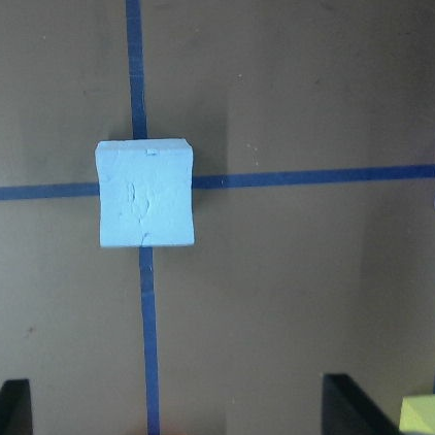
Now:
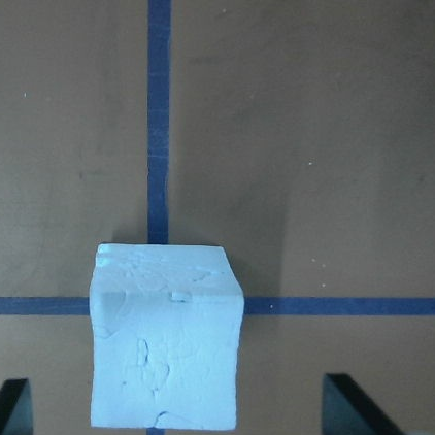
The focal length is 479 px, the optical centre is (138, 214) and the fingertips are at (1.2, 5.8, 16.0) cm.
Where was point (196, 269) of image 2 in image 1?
[164, 143]
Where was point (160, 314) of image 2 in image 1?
[140, 164]
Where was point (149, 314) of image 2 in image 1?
[134, 164]
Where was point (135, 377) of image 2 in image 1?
[127, 210]
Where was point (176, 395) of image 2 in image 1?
[154, 221]
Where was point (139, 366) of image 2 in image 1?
[129, 201]
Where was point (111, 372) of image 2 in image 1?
[112, 206]
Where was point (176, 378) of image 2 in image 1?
[154, 209]
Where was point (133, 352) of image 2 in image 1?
[125, 191]
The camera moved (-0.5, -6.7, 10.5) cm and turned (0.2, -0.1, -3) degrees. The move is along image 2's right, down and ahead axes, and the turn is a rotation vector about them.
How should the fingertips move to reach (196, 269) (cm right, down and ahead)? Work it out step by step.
Match in image 1: (164, 143)
Lens distortion: small
Without the rotation = (164, 143) rotated by (-0.2, 0.1, 3) degrees = (168, 146)
Shift in y = 146 − 269 = -123 px
Pixels from centre = 146 − 214 = -68 px
Depth = (focal length × move down − pixels from centre × move ahead) / shift = (479 × (-6.7) − (-68) × 10.5) / (-123) = (-3209.3 − (-714)) / (-123) = -2495.3 / (-123) = 20.3 cm
Right of the camera = (x − centre x) × depth / focal length = (196 − 138) × 20.3 / 479 = 2.5 cm
Down from the camera = (y − centre y) × depth / focal length = (269 − 214) × 20.3 / 479 = 2.3 cm
From the fingertips = (right, down, depth) − fingertips = (2.5, 2.3, 20.3) − (1.2, 5.8, 16.0) = (1.3, -3.5, 4.3) cm
Between the fingers? no
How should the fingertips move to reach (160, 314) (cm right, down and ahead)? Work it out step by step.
Match in image 1: (140, 164)
Lens distortion: small
Without the rotation = (140, 164) rotated by (-0.2, 0.1, 3) degrees = (143, 166)
Shift in y = 166 − 314 = -148 px
Pixels from centre = 166 − 214 = -48 px
Depth = (focal length × move down − pixels from centre × move ahead) / shift = (479 × (-6.7) − (-48) × 10.5) / (-148) = (-3209.3 − (-504)) / (-148) = -2705.3 / (-148) = 18.3 cm
Right of the camera = (x − centre x) × depth / focal length = (160 − 138) × 18.3 / 479 = 0.8 cm
Down from the camera = (y − centre y) × depth / focal length = (314 − 214) × 18.3 / 479 = 3.8 cm
From the fingertips = (right, down, depth) − fingertips = (0.8, 3.8, 18.3) − (1.2, 5.8, 16.0) = (-0.4, -2.0, 2.3) cm
Between the fingers? no
